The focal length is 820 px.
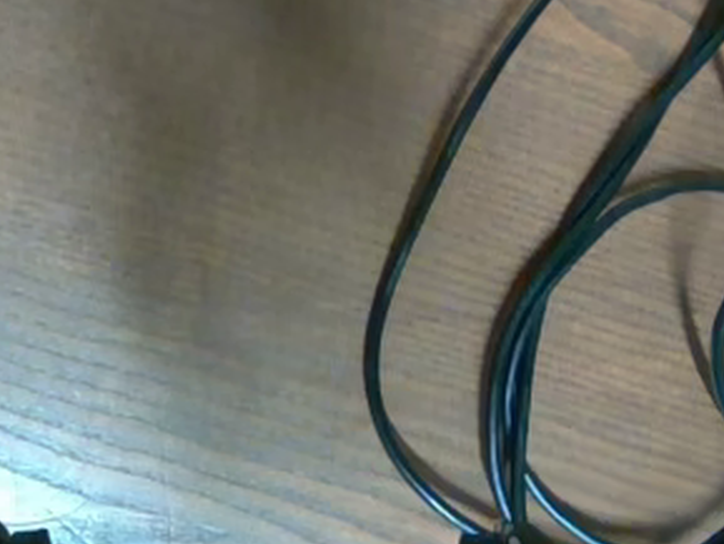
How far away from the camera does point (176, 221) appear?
245mm

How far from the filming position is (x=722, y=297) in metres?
0.297

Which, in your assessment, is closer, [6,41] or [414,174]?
[6,41]

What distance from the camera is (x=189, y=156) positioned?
0.247m

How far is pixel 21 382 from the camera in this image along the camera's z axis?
23.0 cm

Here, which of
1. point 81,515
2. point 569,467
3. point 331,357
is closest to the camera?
point 81,515

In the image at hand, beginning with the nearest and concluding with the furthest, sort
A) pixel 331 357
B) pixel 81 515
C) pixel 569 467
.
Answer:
pixel 81 515, pixel 331 357, pixel 569 467

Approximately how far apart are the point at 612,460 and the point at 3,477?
195 millimetres

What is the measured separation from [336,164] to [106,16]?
0.085 m

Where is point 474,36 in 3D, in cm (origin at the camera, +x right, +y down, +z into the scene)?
(3.6, -7.8, 27.6)

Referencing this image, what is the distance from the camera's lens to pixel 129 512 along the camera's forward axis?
0.237 meters

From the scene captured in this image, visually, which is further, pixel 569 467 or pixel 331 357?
pixel 569 467

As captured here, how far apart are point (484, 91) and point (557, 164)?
0.114ft

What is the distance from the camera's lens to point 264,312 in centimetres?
25.2

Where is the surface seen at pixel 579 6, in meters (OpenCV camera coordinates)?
(0.072, -0.090, 0.287)

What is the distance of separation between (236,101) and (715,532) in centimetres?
21.6

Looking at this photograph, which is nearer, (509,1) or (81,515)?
(81,515)

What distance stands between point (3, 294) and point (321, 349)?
0.322ft

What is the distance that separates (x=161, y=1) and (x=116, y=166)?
0.176 ft

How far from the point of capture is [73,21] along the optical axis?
0.239 meters

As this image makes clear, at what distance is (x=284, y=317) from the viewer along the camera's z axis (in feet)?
0.831

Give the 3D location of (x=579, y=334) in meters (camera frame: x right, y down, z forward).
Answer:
(0.071, 0.021, 0.281)

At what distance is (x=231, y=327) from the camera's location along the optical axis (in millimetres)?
248
